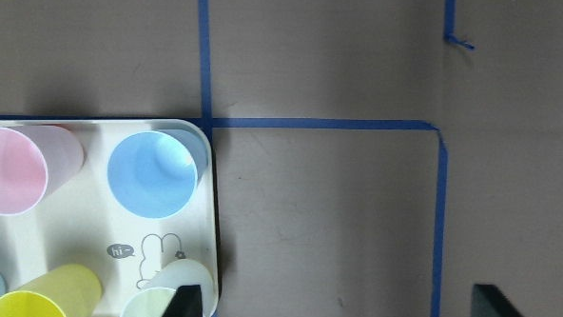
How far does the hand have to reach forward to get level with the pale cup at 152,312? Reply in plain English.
Roughly 260 mm.

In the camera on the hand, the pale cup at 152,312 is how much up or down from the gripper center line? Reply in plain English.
Approximately 149 mm down.

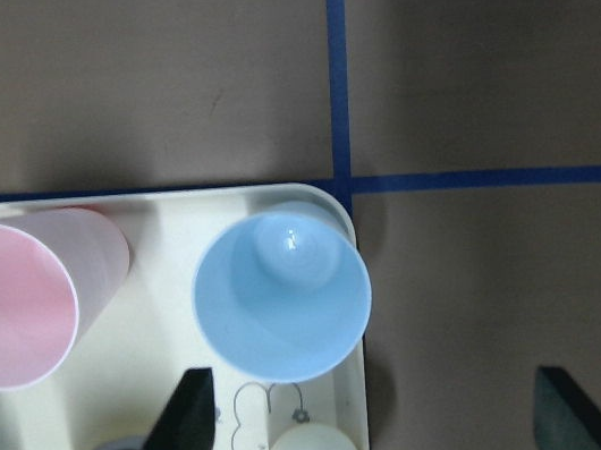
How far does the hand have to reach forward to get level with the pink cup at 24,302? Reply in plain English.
Roughly 114 mm.

